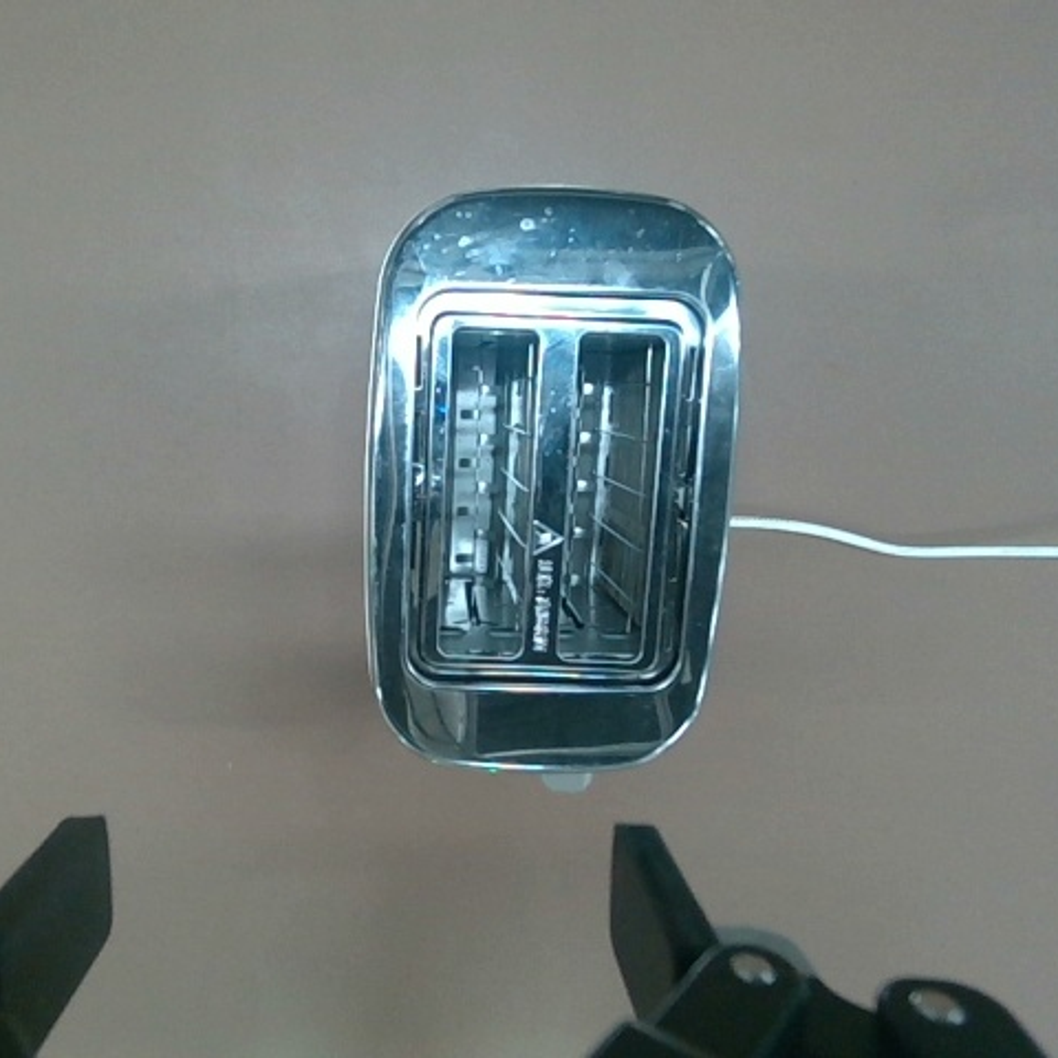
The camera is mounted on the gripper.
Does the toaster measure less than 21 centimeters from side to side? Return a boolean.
True
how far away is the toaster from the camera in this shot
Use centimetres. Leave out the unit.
36
